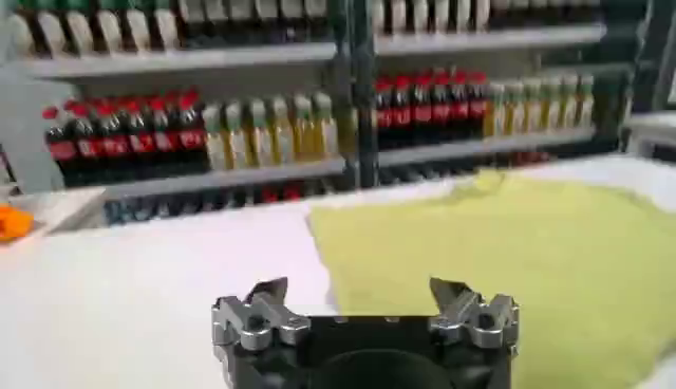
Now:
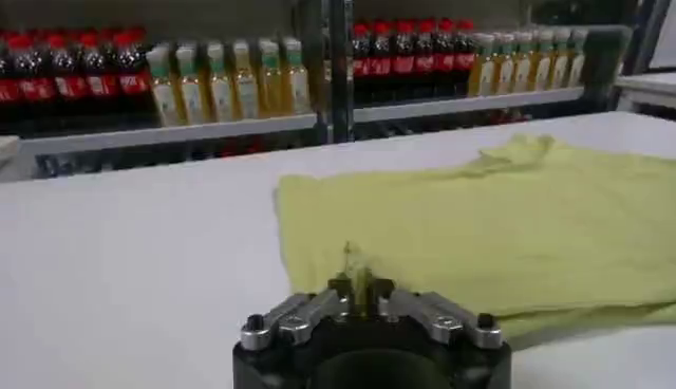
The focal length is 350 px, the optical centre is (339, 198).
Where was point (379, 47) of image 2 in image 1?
[400, 99]
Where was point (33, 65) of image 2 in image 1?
[114, 126]
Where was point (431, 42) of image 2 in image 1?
[446, 93]
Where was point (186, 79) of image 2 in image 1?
[233, 133]
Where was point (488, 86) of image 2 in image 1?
[502, 130]
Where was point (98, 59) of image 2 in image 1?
[164, 119]
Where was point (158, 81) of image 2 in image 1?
[211, 136]
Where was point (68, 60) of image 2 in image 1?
[140, 121]
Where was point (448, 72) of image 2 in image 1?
[464, 119]
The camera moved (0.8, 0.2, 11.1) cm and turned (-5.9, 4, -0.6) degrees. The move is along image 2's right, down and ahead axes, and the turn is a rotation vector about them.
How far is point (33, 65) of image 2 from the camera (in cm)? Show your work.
Same point in image 1: (114, 126)
Lens distortion: small
With the camera's turn undone = (114, 126) rotated by (5.9, -4, 0.6) degrees = (72, 80)
Shift in x = 72 - 33 = 39 px
Pixels from centre = 72 - 339 = -267 px
Depth = (focal length * move right - pixels from centre * move ahead) / shift = (350 * 0.8 - (-267) * 11.1) / 39 = (280 - (-2963.7)) / 39 = 3243.7 / 39 = 83.2 cm
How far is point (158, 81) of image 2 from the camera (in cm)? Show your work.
Same point in image 1: (211, 136)
Lens distortion: small
With the camera's turn undone = (211, 136) rotated by (5.9, -4, 0.6) degrees = (180, 94)
Shift in x = 180 - 158 = 22 px
Pixels from centre = 180 - 339 = -159 px
Depth = (focal length * move right - pixels from centre * move ahead) / shift = (350 * 0.8 - (-159) * 11.1) / 22 = (280 - (-1764.9)) / 22 = 2044.9 / 22 = 93.0 cm
